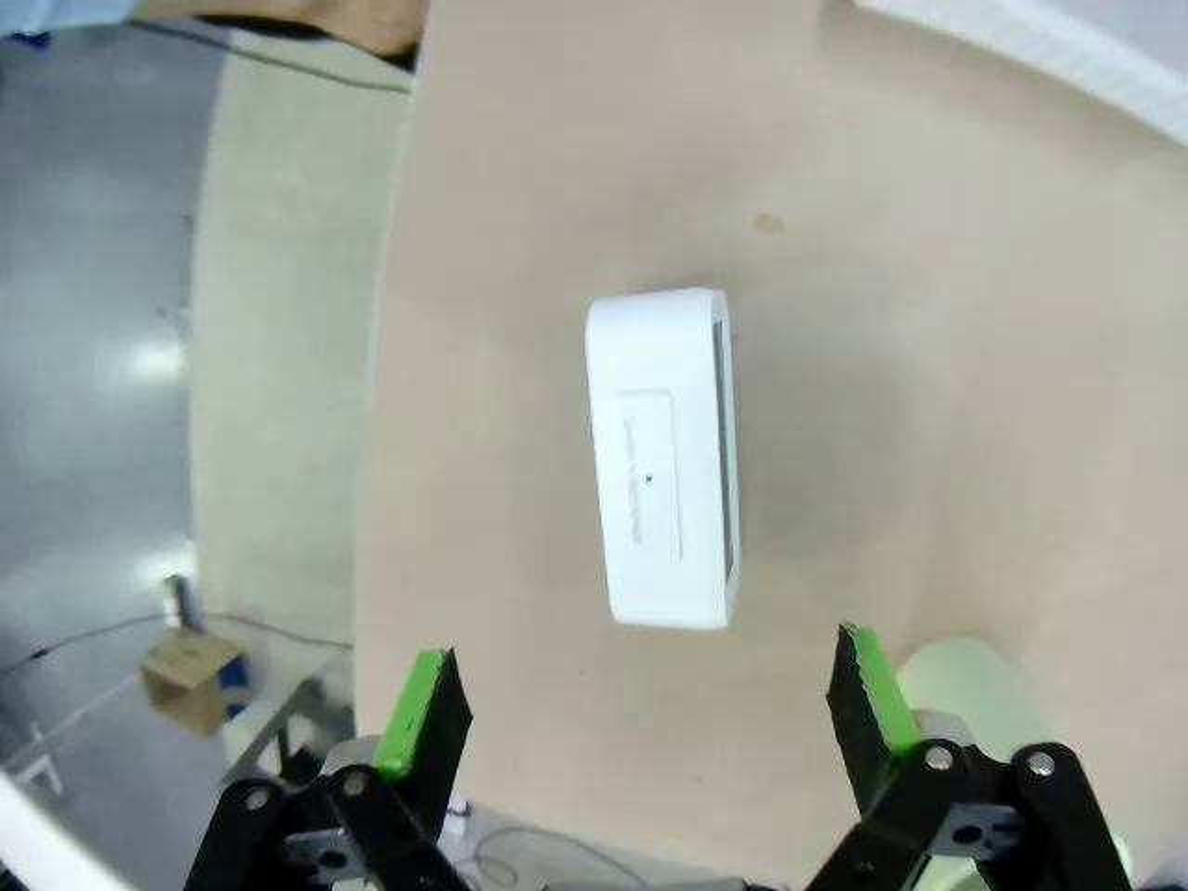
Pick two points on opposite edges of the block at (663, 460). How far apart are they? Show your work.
Real span ≈ 13.0 cm
Edge pixels: (656, 291), (670, 627)
Span in pixels = √((670 - 656)² + (627 - 291)²) = 336 px
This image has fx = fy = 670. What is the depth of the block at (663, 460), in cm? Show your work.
Depth = focal length × real span / span in pixels = 670 × 13.0 / 336 = 25.9 cm
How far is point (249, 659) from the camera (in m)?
1.63
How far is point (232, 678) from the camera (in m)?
1.59
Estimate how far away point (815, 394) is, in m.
0.29
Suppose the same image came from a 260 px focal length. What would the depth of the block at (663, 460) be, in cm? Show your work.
Depth = focal length × real span / span in pixels = 260 × 13.0 / 336 = 10.1 cm
